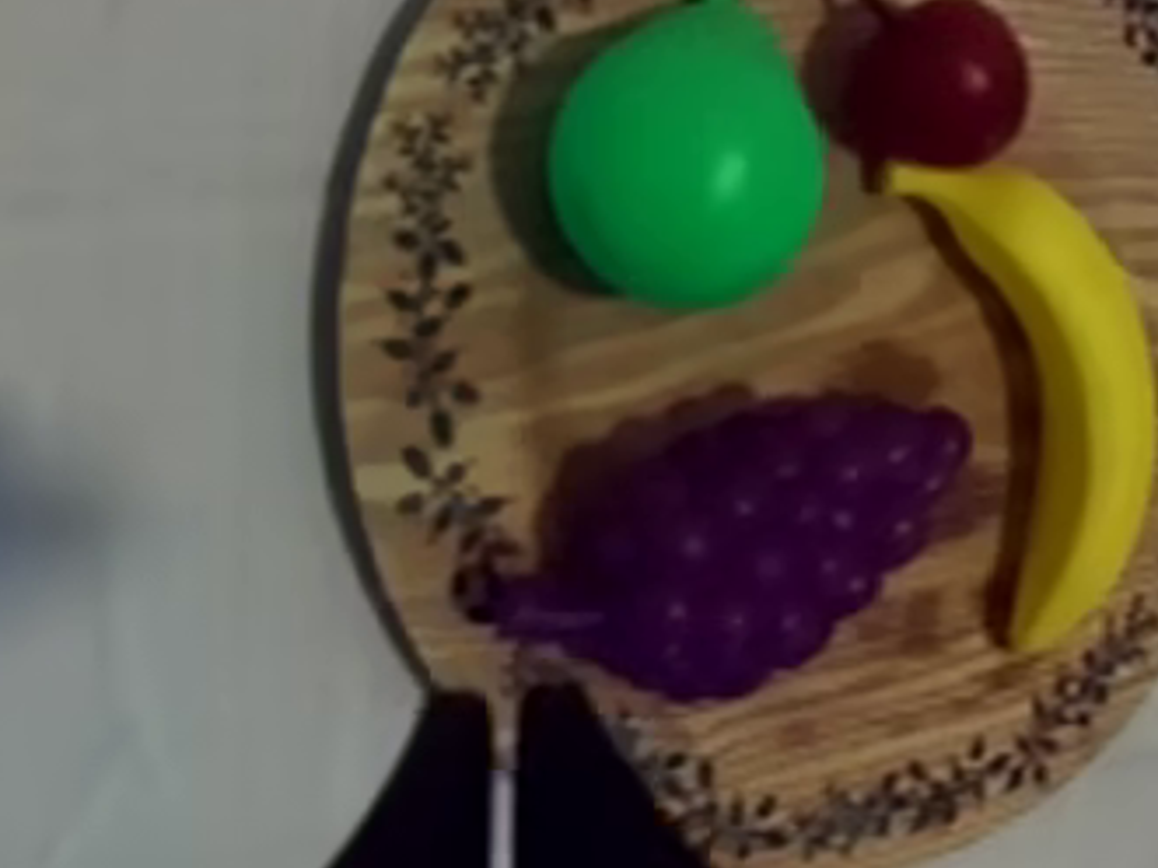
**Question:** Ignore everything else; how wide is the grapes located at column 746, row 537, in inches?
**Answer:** Approx. 2.7 in.

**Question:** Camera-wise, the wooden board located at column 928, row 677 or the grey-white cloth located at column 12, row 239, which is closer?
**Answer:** The grey-white cloth.

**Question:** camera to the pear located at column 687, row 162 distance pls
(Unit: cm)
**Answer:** Approx. 31.3 cm.

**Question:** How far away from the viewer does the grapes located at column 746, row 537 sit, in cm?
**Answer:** Approx. 33.3 cm.

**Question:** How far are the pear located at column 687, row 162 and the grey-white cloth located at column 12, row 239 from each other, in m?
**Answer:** Approx. 0.165 m.

